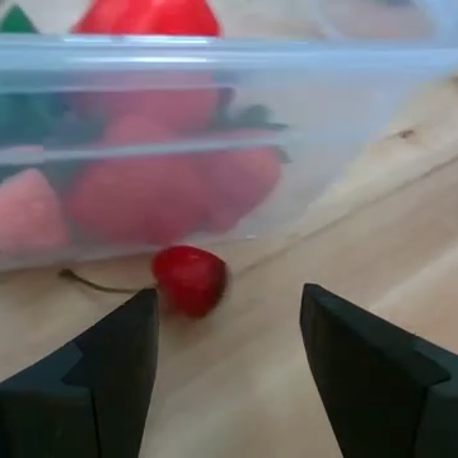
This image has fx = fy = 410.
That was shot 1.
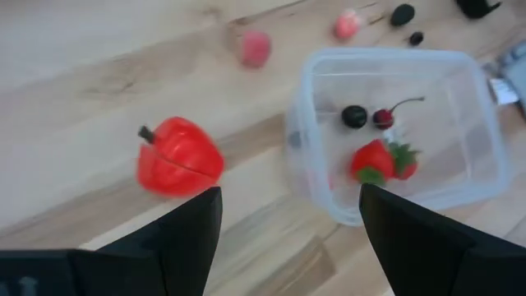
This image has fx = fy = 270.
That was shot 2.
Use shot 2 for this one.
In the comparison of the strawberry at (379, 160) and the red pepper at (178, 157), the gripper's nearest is the red pepper.
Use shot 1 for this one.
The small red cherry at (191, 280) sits 11.9 cm from the camera.
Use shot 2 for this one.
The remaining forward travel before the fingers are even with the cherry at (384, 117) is 17.3 cm.
